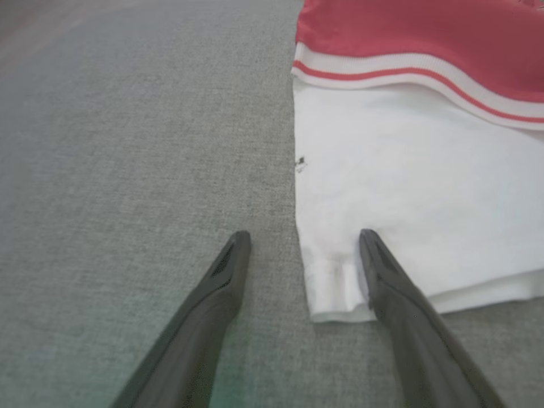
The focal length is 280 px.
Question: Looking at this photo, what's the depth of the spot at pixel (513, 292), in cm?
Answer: Depth: 7.8 cm.

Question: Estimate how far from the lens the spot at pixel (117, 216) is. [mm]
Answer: The camera is 117 mm from the spot at pixel (117, 216).

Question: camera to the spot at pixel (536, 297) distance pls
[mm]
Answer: It's roughly 78 mm from the lens.

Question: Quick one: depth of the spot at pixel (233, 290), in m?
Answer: Maybe 0.079 m.

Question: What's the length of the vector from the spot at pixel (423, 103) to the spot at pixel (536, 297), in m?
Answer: About 0.093 m, straight-line.

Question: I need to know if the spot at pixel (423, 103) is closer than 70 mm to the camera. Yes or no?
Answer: No

